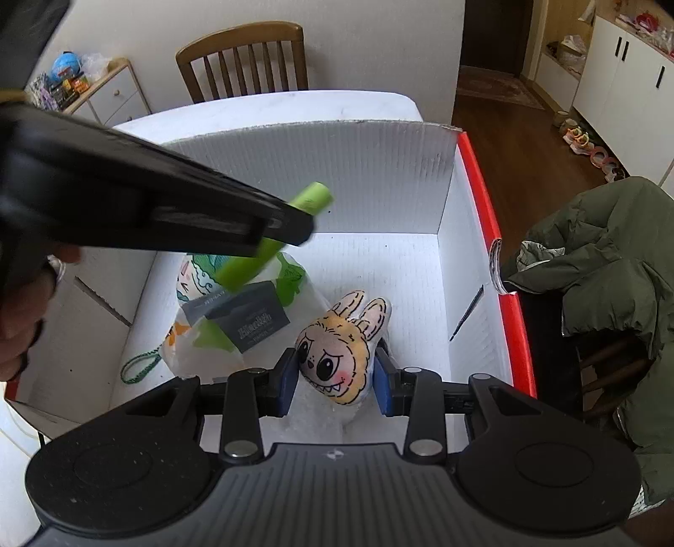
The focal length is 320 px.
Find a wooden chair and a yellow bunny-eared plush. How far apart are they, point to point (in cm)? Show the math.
Wooden chair: pixel (242, 35), depth ≈ 76.2 cm
Yellow bunny-eared plush: pixel (341, 349), depth ≈ 13.3 cm
Difference across the image ≈ 87.9 cm
Depth difference = 76.2 − 13.3 = 62.9 cm
Distance = √(difference across the image² + depth difference²) = √(87.9² + 62.9²) = 108.1 cm
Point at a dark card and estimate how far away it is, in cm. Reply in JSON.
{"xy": [240, 312], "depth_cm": 18.7}
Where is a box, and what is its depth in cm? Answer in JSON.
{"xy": [476, 177], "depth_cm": 15.4}
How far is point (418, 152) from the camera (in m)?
0.20
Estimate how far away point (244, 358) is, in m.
0.19
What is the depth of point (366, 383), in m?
0.13
